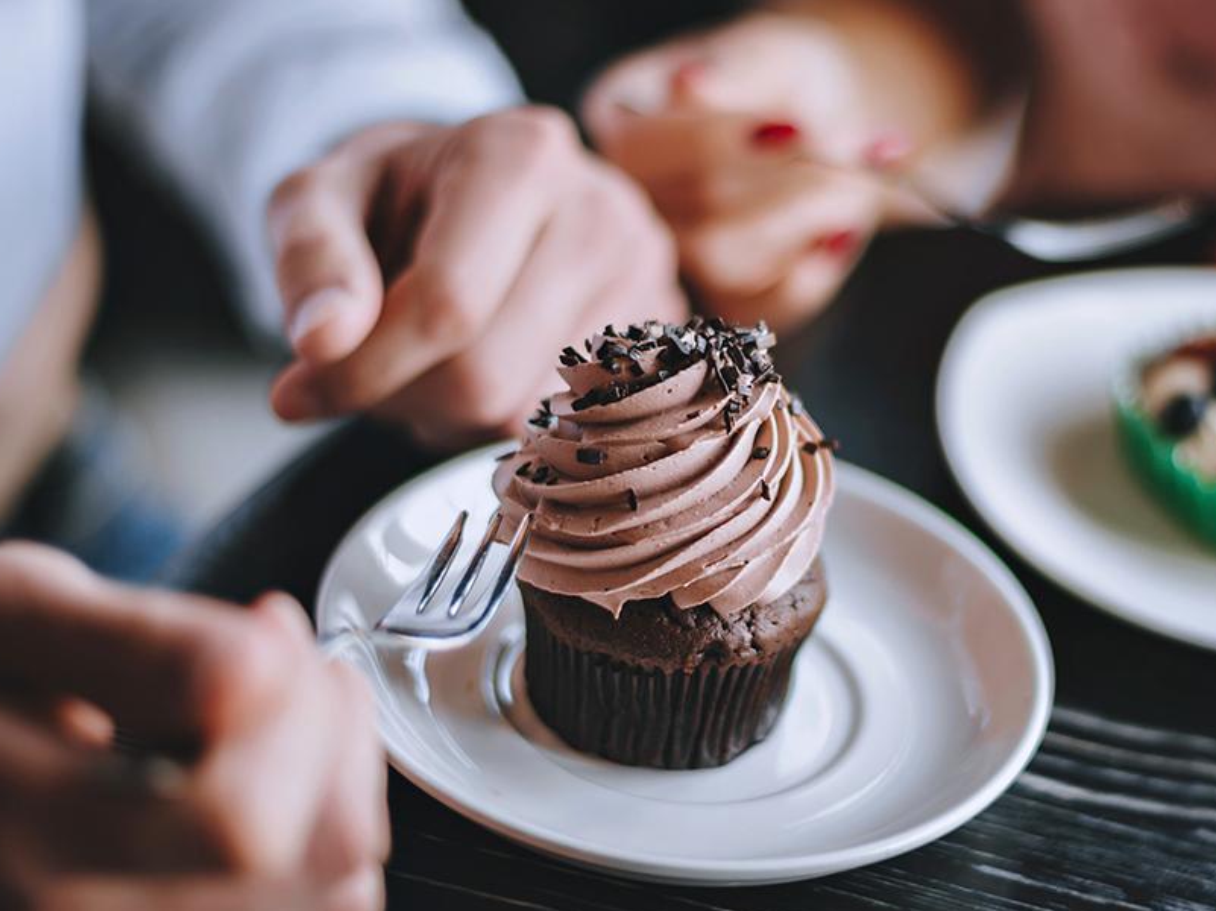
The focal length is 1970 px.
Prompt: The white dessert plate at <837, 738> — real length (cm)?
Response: 13.7 cm

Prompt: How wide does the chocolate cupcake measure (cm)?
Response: 6.3 cm

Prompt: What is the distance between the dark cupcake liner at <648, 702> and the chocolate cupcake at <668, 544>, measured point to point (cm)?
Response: 3.2 cm

